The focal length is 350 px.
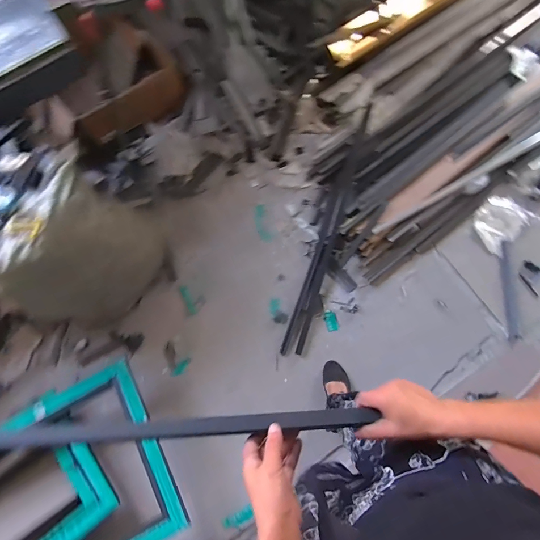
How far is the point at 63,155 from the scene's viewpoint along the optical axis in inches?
42.57

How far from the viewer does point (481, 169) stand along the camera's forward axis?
1.526m

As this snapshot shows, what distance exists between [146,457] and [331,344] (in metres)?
0.757

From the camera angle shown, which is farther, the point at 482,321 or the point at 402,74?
the point at 402,74

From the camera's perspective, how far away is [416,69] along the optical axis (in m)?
1.752

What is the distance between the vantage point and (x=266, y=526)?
399 millimetres

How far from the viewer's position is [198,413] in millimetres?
1413

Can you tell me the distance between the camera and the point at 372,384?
134.9cm

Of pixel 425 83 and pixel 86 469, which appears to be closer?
pixel 86 469

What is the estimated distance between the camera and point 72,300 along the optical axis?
1.308 m

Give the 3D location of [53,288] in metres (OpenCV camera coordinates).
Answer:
(-0.717, 0.062, 1.243)

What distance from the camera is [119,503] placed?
49.94 inches

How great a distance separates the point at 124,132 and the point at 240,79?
1.918 ft

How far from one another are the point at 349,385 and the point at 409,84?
1535 millimetres

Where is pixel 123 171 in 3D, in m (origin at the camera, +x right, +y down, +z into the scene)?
(-0.658, -0.453, 1.666)

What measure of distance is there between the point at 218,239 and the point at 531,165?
57.38 inches

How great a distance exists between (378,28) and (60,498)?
2.730 m

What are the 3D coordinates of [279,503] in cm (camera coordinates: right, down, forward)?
(1.4, 27.5, 41.4)

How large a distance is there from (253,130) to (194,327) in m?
0.988

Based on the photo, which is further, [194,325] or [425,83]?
[425,83]

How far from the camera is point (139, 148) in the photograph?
1.667 meters
